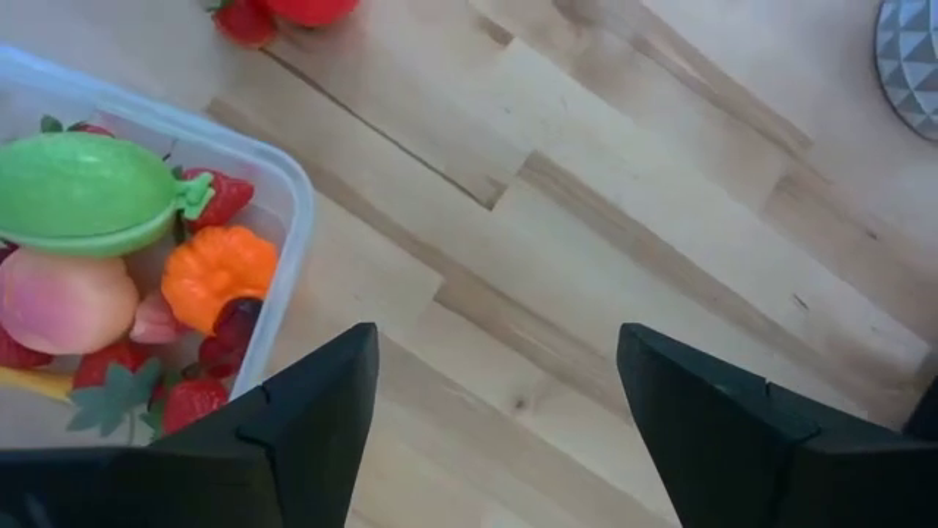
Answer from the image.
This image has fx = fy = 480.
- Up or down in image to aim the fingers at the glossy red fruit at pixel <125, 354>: down
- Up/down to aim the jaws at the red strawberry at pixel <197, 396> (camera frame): down
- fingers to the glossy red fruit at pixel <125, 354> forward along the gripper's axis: 9.5 centimeters
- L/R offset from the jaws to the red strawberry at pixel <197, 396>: left by 13.6 centimeters
